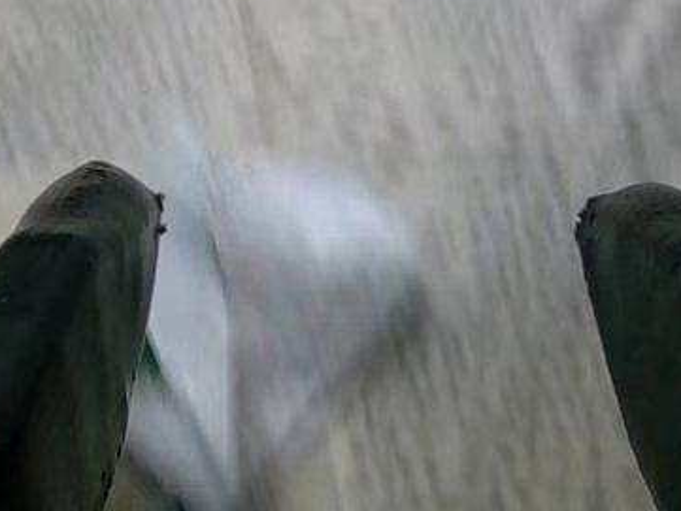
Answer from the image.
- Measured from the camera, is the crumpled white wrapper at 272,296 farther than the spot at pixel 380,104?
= No.
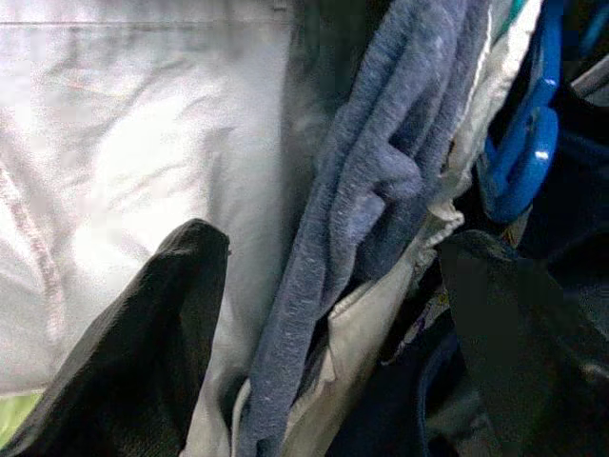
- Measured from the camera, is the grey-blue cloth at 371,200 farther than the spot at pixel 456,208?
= No.
